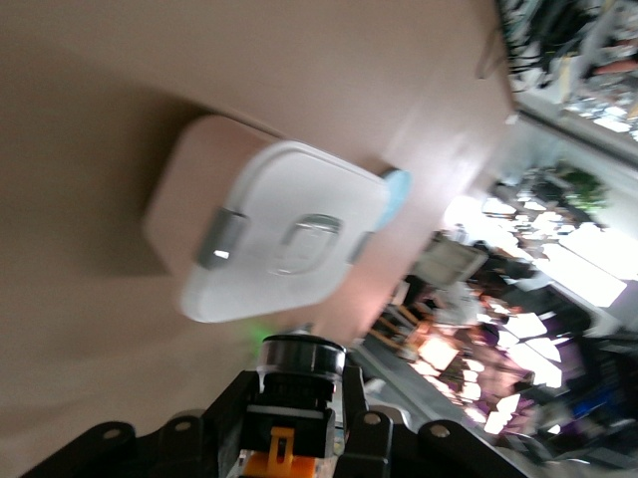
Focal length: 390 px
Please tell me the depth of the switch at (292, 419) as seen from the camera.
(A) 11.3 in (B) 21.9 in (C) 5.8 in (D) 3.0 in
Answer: C
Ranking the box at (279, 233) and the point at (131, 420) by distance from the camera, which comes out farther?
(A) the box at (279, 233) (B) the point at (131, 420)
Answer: B
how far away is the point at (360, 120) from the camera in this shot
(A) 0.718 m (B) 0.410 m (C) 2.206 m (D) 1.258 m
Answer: A
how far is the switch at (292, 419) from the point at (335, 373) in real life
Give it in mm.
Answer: 30 mm
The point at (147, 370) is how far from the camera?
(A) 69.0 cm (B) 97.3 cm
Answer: A
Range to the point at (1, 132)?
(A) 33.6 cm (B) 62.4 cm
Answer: A
